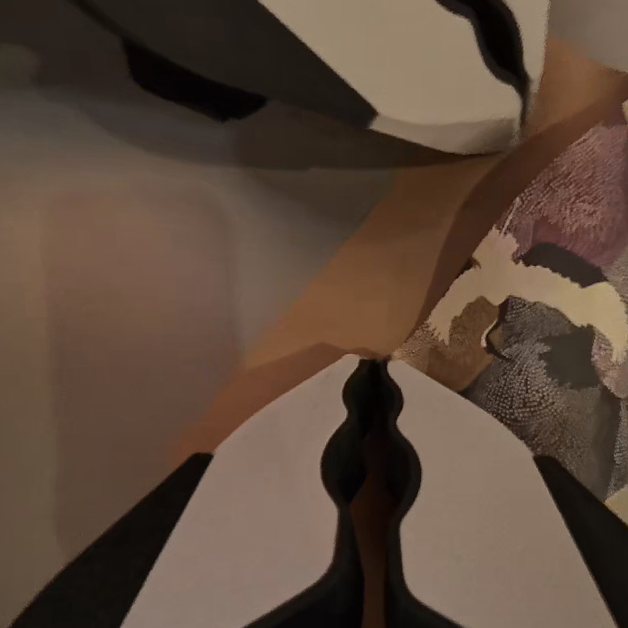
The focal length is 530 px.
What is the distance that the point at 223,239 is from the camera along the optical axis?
0.510ft

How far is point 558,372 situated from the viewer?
10.9cm

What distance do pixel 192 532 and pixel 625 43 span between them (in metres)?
0.162

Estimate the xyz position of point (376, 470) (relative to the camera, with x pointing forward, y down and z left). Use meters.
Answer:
(0.141, 0.044, -0.018)

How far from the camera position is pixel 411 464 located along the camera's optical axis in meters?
0.089

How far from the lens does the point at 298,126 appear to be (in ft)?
0.515

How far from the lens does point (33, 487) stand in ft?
0.500

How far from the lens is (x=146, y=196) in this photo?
0.524 feet

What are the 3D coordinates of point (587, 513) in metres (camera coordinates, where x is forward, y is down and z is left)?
(0.074, 0.031, -0.043)

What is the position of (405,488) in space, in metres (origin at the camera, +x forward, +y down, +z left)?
(0.090, 0.032, -0.017)

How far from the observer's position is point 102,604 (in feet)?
0.216

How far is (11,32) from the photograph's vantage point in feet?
0.556

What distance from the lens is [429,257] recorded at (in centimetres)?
14.8
